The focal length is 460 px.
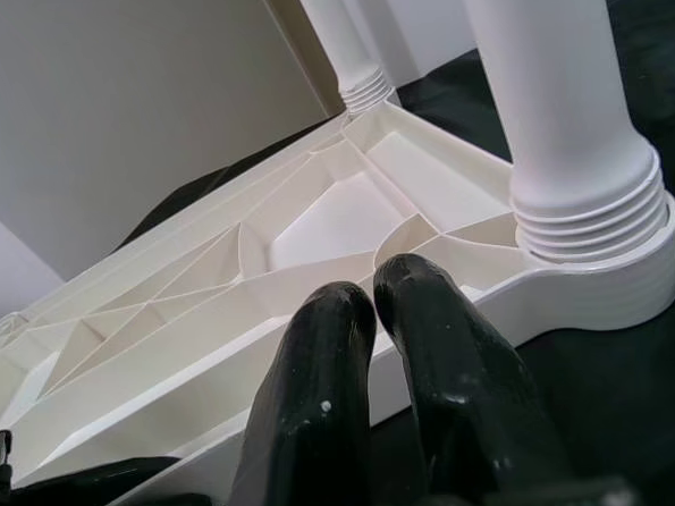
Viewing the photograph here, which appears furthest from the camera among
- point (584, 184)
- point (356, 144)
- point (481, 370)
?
point (356, 144)

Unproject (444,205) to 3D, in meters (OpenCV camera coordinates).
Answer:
(0.064, -0.028, 0.275)

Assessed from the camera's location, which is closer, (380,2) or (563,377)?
(563,377)

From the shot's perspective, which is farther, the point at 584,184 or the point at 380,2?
the point at 380,2

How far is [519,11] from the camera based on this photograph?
0.427ft

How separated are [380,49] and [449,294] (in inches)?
17.13

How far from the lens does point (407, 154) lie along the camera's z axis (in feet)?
1.21

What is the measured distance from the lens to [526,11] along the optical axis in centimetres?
12.9

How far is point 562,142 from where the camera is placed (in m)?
0.14

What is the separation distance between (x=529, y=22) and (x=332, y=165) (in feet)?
0.93

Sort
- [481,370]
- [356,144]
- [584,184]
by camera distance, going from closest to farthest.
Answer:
[481,370], [584,184], [356,144]

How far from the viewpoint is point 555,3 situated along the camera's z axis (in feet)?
0.41

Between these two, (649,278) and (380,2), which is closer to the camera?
(649,278)

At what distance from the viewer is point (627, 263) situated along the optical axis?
0.15 meters

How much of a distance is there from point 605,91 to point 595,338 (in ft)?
0.28

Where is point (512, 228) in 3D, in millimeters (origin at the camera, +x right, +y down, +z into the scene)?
(74, -10, 194)

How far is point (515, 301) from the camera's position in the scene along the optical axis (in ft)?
0.54

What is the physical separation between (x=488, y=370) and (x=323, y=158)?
0.36 metres

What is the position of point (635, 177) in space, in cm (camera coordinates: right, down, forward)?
(9.4, -2.4, 14.4)

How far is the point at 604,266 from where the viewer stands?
152 millimetres

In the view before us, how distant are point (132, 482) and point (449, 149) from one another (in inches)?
9.71

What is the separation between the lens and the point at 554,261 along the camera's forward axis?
0.16m
